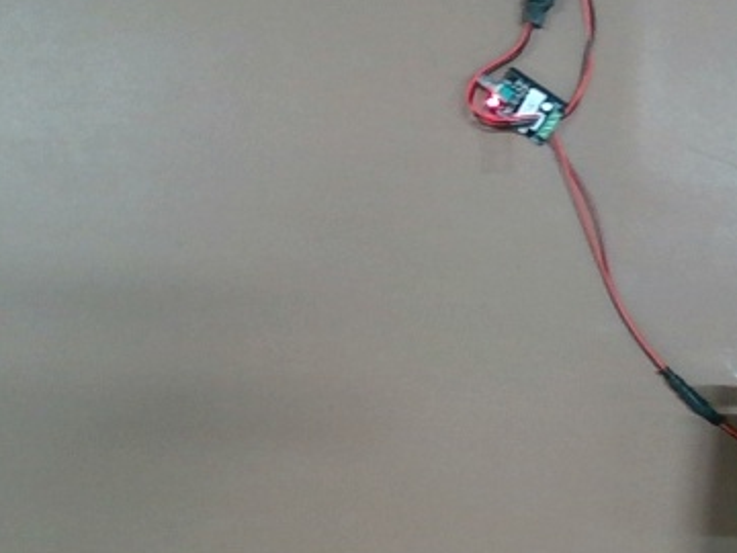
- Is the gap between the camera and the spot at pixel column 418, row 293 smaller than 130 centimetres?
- Yes.
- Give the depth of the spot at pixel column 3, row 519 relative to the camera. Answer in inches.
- 24.8 inches.
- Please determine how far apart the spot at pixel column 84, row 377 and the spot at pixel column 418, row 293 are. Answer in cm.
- 25.2 centimetres.
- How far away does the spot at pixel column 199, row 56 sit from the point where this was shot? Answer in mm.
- 578 millimetres.
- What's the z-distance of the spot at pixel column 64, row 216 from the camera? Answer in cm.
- 60.1 centimetres.
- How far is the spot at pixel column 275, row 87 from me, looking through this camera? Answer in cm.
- 57.4 centimetres.
